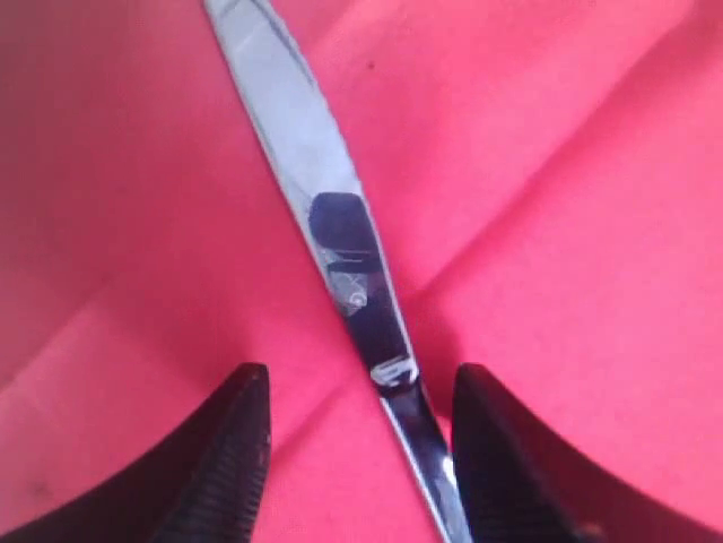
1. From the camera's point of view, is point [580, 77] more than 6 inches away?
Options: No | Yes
No
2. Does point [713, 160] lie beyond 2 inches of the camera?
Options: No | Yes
Yes
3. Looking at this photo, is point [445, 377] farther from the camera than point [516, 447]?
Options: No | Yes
Yes
